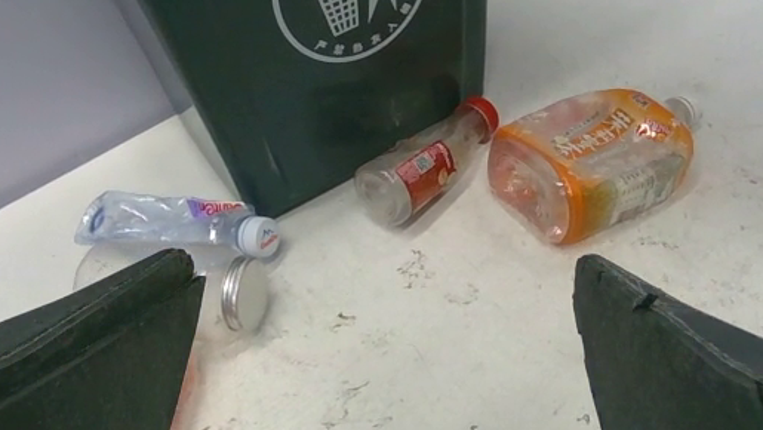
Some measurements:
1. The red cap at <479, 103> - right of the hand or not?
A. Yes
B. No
A
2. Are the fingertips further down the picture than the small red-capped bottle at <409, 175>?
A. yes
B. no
A
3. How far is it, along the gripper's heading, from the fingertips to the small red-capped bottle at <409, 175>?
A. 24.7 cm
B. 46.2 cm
A
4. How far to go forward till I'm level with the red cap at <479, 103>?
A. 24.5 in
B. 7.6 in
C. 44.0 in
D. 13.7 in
D
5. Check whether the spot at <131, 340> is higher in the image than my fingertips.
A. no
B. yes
A
